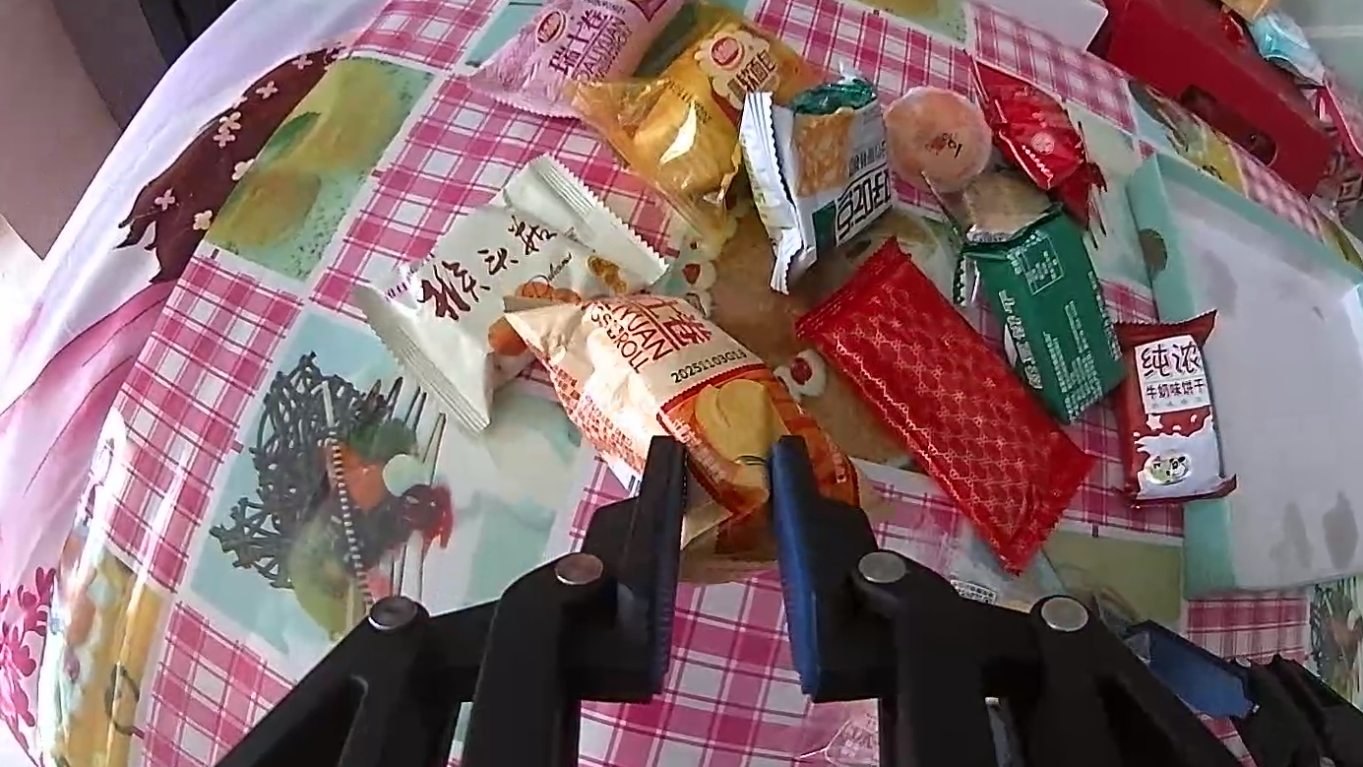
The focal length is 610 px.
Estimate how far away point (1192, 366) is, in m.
0.189
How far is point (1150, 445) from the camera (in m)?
0.183
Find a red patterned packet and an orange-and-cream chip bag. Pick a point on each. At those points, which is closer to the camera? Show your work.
Red patterned packet: pixel (921, 367), depth ≈ 19.9 cm
Orange-and-cream chip bag: pixel (637, 367), depth ≈ 13.4 cm
Depths: 13.4 < 19.9
Answer: orange-and-cream chip bag
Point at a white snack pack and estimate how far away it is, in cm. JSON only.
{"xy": [544, 242], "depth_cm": 19.2}
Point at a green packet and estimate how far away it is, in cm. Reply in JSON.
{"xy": [1036, 278], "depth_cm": 19.1}
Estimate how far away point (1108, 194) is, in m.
0.284
